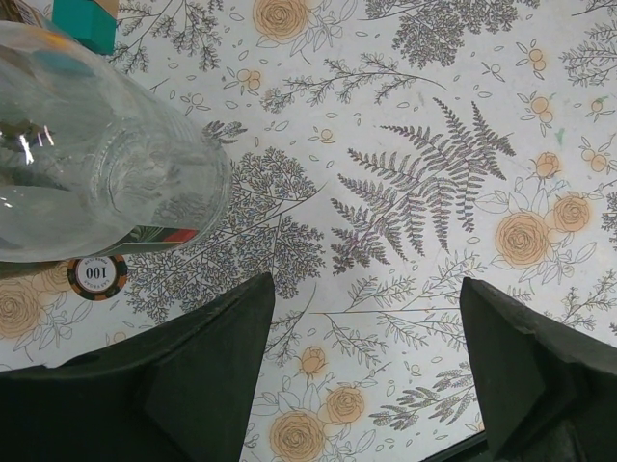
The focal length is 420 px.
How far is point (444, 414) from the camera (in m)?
0.297
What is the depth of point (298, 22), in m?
0.294
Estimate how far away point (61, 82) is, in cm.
15.1
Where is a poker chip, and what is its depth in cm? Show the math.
Position in the image: (95, 273)
Edge pixels: (69, 280), (126, 276)
Apparent span = sqrt((126 - 69)^2 + (280 - 276)^2) = 57 px
Physical span: about 4.0 cm
Distance from the camera = focal length * physical span / apparent span = 420 * 4.0 / 57 = 29.5 cm
